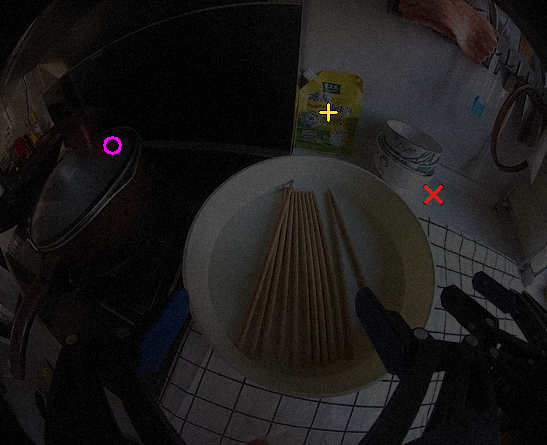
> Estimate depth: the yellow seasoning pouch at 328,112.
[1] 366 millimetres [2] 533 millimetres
[1] 366 millimetres
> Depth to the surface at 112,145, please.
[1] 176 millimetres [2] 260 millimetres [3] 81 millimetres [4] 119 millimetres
[1] 176 millimetres
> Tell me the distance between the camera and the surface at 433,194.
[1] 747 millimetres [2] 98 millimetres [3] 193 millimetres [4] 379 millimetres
[4] 379 millimetres
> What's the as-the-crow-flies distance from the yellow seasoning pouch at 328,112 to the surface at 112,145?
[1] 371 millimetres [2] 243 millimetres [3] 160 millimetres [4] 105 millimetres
[1] 371 millimetres
